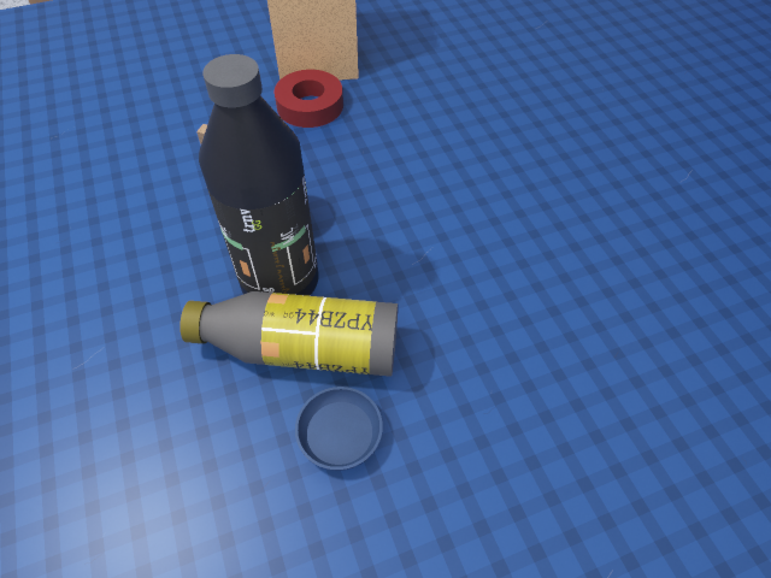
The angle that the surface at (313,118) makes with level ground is 90 deg.
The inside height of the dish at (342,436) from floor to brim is 0.4 inches.
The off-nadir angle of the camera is 35 deg.
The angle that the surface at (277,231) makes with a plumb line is 0 deg.
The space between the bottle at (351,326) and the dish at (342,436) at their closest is 0.4 inches.
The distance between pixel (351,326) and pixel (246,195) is 4.2 inches.
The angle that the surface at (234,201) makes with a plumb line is 0 deg.
